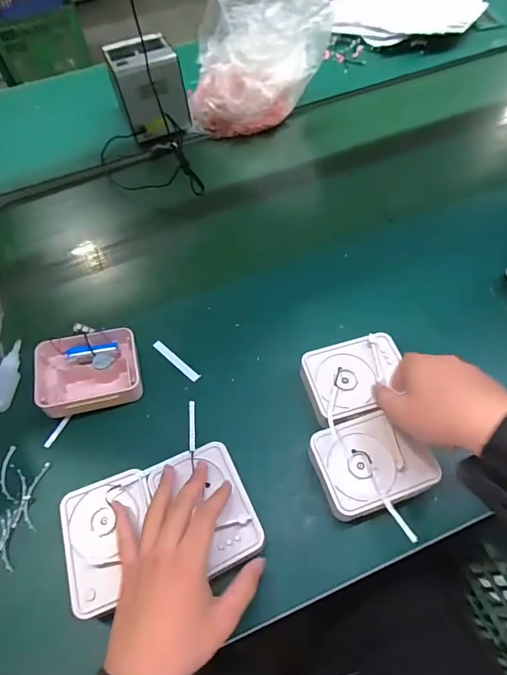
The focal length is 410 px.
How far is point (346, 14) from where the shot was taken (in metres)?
1.099

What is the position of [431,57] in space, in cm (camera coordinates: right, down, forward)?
(42.9, -67.8, 99.3)

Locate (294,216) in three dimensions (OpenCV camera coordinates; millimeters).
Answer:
(92, -271, 919)

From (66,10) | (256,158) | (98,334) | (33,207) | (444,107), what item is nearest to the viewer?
(98,334)

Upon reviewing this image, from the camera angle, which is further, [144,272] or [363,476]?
[144,272]

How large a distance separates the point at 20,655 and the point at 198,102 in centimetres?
97.9

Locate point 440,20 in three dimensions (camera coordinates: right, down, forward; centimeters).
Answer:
(46.1, -78.1, 101.3)

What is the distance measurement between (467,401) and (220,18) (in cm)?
89.9

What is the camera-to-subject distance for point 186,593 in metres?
0.348

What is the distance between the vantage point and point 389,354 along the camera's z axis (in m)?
0.538

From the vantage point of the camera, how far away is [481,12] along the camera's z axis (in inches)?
39.98

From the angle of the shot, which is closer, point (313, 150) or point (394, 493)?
point (394, 493)

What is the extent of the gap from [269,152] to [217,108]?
147mm

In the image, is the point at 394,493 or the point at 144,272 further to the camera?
the point at 144,272

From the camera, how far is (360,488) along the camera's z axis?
45.3 centimetres

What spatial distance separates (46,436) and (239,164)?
0.684 metres

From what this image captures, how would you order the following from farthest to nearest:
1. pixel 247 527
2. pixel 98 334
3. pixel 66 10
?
pixel 66 10 > pixel 98 334 > pixel 247 527

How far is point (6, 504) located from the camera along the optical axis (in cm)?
49.5

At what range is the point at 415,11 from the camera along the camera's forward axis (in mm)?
1064

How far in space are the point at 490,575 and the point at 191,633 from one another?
435 mm

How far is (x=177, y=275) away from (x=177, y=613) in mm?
651

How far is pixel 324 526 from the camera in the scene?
474 millimetres

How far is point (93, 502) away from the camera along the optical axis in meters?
0.458
